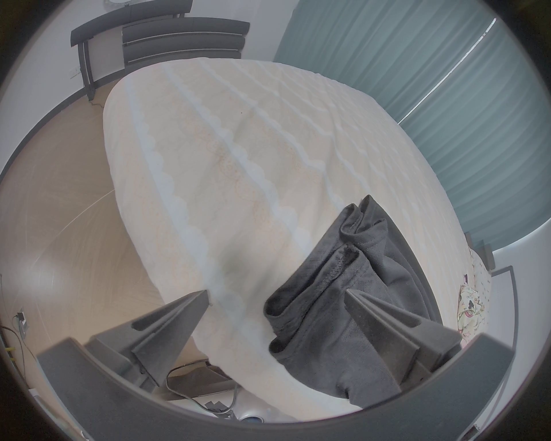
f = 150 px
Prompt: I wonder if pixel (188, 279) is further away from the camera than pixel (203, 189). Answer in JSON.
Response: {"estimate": false}

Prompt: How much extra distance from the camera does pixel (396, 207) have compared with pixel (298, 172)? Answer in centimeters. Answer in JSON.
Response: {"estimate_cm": 6.3}

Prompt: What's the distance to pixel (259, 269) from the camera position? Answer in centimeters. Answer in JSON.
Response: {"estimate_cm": 10.7}

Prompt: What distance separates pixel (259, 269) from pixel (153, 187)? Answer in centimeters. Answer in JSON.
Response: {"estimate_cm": 11.0}

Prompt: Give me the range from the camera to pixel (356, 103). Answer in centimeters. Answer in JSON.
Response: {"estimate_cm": 43.7}

